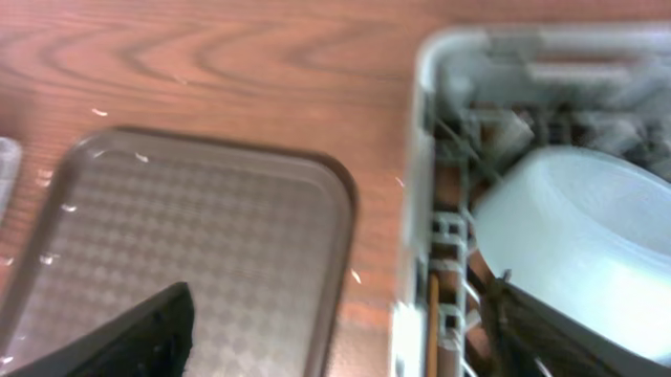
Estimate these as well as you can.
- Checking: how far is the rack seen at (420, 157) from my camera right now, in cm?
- 18.8cm.
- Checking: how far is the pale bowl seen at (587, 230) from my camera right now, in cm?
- 15.4cm.
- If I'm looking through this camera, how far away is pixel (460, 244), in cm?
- 25.1cm.
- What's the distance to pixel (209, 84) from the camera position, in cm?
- 34.7cm.
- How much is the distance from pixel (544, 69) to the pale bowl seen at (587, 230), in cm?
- 12.4cm.
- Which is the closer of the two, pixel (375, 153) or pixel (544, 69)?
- Pixel (544, 69).
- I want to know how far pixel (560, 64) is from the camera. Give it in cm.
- 22.4cm.
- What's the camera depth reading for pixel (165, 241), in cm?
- 30.7cm.
